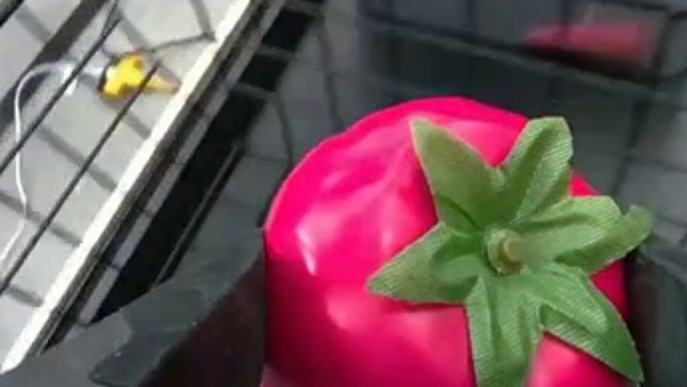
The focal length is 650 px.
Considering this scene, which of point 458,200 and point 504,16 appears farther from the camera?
point 504,16

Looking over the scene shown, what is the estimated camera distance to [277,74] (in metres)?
0.33

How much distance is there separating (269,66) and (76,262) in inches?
5.11

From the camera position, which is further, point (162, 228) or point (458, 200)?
point (162, 228)

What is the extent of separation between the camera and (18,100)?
1.55 metres

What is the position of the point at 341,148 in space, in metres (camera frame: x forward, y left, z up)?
(0.106, 0.000, 0.007)

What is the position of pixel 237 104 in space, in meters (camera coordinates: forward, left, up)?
(0.321, 0.052, 0.044)

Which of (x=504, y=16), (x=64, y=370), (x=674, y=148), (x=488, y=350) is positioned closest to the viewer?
(x=64, y=370)

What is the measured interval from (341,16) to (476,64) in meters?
0.08

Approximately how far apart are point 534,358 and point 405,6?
26.1cm

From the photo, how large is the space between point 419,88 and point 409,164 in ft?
0.72

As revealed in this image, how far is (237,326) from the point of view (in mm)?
87

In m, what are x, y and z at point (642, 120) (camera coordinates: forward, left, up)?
(0.277, -0.133, 0.032)

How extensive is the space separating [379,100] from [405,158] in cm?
21.8

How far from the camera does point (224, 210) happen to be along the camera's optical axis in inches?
12.00

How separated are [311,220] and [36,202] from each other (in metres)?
1.45

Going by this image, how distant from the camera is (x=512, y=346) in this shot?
88 mm

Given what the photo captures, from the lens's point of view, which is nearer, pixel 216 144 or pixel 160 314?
pixel 160 314

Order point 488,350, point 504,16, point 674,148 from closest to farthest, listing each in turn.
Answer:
point 488,350
point 674,148
point 504,16

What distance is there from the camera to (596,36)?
282mm

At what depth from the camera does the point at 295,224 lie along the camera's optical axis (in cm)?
10.1

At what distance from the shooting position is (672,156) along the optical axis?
0.877ft

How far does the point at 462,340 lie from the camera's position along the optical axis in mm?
91
